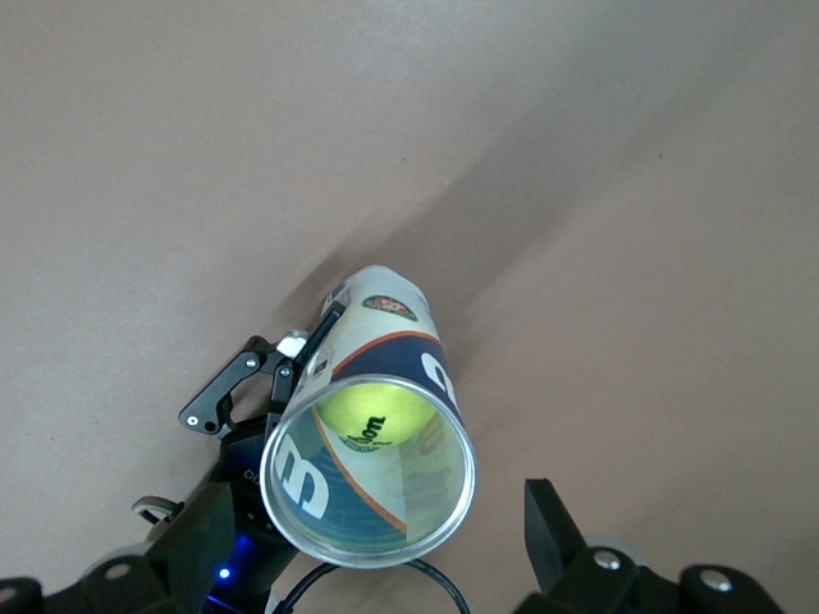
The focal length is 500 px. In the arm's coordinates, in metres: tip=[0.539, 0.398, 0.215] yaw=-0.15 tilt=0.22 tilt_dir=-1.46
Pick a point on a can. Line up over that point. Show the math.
Can: pixel (384, 371)
Where the gripper would land: (378, 402)
Gap right in the image ≈ 0.003 m
Gap up in the image ≈ 0.029 m
Image right, in the arm's axes = (cos(yaw), sin(yaw)) = (cos(-0.15), sin(-0.15)) = (0.989, -0.149)
Image up, in the arm's axes = (-sin(yaw), cos(yaw)) = (0.149, 0.989)
Move = gap right × image right + gap up × image up = 0.003 × (0.989, -0.149) + 0.029 × (0.149, 0.989) = (0.007, 0.028) m
Target = tip + move = (0.539, 0.398) + (0.007, 0.028) = (0.546, 0.426) m
Length of the move = √(0.007² + 0.028²) = 0.029 m
Lined up already (within 0.02 m)? 0.029 ≥ 0.02, so no
